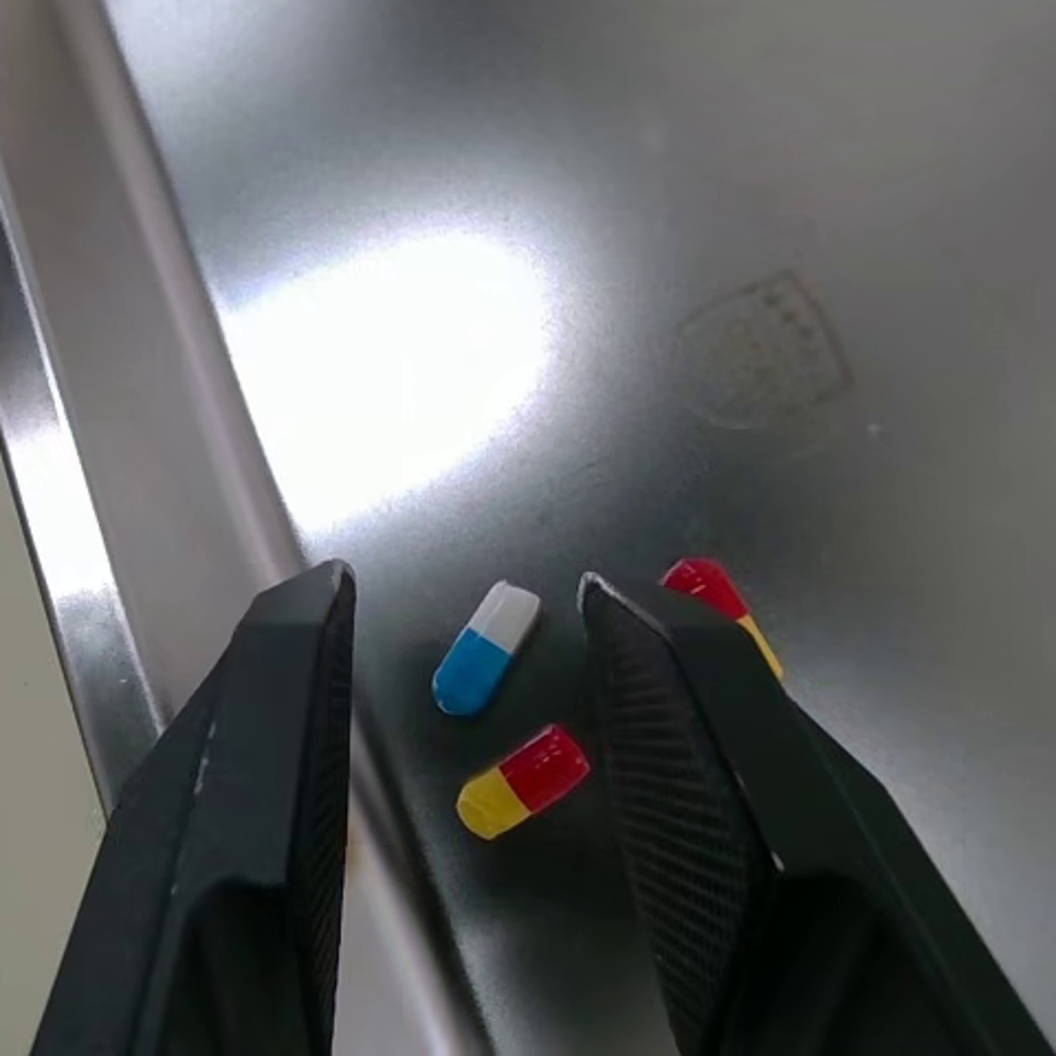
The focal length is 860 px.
Length of the small blue-white capsule at (487, 643), in inches?
0.8 in
